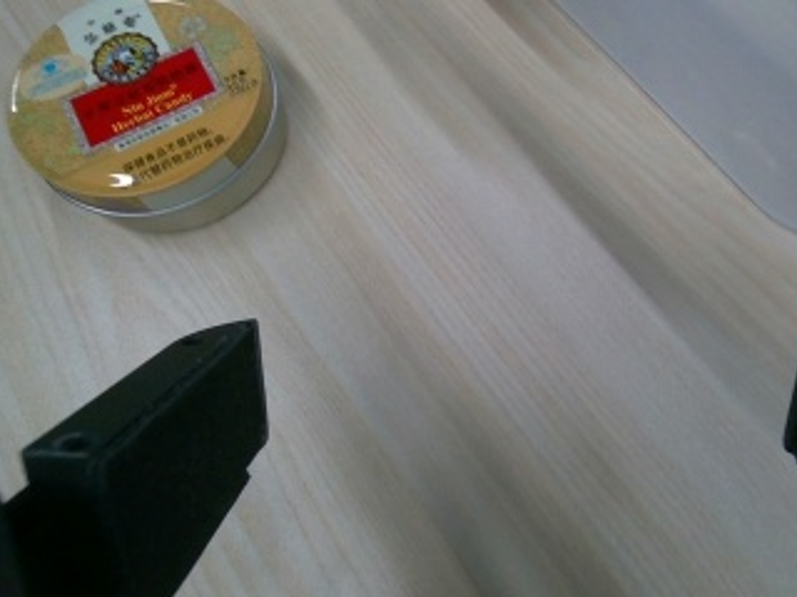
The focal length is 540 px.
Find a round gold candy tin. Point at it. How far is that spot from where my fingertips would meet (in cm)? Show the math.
Where the fingertips would meet: pixel (512, 329), depth: about 11.2 cm
Round gold candy tin: pixel (145, 118), depth: about 14.8 cm
Forward = object depth - fingertip depth = 14.8 - 11.2 = 3.6 cm
Right of the fingertips: about -9.8 cm
Down from the fingertips: about -5.6 cm
Total distance = sqrt(forward^2 + right^2 + down^2) = sqrt(3.6^2 + (-9.8)^2 + (-5.6)^2) = 11.8 cm
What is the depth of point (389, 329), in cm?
15.3
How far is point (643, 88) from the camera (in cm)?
17.6
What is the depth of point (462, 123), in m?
0.172
